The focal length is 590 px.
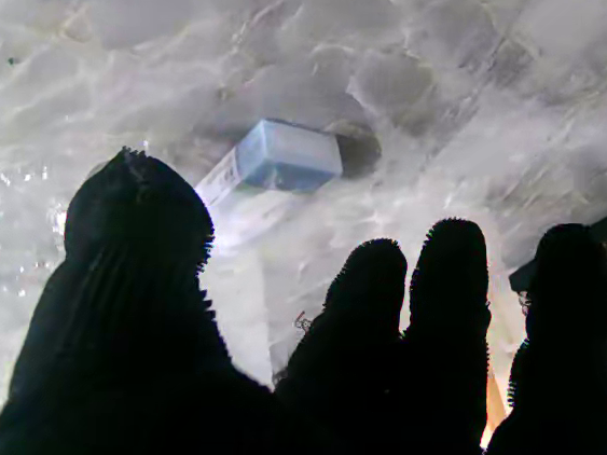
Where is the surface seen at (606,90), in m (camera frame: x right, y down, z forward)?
(0.075, -0.034, 0.134)

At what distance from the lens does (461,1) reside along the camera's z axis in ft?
0.338

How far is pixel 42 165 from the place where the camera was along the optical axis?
13.8cm

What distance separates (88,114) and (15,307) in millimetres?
111

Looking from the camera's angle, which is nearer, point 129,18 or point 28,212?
point 129,18

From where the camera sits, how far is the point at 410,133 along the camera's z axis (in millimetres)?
144

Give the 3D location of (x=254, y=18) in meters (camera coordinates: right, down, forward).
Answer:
(-0.008, -0.036, 0.103)

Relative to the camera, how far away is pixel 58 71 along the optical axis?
0.111 metres

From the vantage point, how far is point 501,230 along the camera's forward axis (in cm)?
21.3

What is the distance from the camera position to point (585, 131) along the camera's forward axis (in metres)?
0.153

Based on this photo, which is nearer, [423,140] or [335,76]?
[335,76]

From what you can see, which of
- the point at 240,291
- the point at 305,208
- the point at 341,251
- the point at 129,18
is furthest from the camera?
the point at 240,291

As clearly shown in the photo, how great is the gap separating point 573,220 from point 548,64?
11.0 cm

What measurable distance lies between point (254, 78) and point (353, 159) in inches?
1.64

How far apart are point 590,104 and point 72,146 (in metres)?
0.121

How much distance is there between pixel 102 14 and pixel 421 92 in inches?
2.52

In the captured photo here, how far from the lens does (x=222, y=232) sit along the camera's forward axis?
18.0 centimetres

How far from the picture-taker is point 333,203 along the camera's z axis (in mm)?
173

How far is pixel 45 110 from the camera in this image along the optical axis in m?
0.121

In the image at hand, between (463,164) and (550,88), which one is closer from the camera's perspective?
(550,88)

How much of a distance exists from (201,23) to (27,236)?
3.56 inches

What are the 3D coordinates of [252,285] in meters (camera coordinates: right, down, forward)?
(-0.017, 0.021, 0.227)

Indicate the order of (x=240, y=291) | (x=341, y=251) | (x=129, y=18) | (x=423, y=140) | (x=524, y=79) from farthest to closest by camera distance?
(x=240, y=291) → (x=341, y=251) → (x=423, y=140) → (x=524, y=79) → (x=129, y=18)
